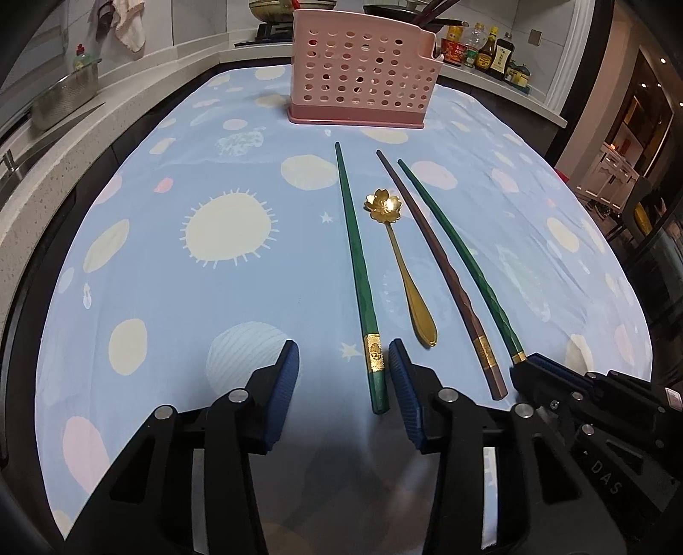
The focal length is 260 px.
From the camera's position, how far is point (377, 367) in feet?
0.399

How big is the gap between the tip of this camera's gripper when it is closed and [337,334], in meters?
0.006

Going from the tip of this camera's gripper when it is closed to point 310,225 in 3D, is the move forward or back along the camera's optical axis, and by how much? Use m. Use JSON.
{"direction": "forward", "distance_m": 0.043}

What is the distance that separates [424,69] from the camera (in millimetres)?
236

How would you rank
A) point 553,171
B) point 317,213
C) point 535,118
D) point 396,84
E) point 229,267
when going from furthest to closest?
point 535,118 > point 553,171 > point 396,84 > point 317,213 > point 229,267

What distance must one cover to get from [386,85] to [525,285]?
0.864 feet

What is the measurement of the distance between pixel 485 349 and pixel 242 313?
0.138 meters

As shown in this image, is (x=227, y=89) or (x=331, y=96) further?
(x=227, y=89)

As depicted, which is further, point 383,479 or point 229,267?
point 229,267

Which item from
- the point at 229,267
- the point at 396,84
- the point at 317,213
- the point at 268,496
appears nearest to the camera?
the point at 268,496

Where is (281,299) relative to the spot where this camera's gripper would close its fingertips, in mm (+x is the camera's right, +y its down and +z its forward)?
(-33, -23, 9)

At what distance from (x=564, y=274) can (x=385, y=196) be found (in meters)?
0.189

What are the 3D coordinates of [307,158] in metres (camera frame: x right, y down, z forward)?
(-0.032, -0.107, 0.220)

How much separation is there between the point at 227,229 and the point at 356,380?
124mm

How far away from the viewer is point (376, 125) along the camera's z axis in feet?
0.935

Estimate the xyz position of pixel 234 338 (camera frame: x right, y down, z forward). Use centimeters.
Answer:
(-5.5, 3.2, 12.4)

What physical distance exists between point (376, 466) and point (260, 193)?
7.55 inches

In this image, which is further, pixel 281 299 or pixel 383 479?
pixel 281 299

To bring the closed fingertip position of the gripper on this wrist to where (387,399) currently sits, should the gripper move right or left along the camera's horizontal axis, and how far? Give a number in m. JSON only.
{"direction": "right", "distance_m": 0.022}

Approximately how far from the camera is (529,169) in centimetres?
30.7

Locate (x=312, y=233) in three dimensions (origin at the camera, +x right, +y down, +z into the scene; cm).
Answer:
(-1.9, -2.8, 16.9)

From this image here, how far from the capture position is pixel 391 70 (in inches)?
9.11

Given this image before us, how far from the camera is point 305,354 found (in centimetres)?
12.4

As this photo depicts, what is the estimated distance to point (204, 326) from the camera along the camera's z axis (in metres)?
0.125

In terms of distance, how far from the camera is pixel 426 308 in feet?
0.479

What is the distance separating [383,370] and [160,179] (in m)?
0.238

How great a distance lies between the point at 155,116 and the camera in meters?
0.293
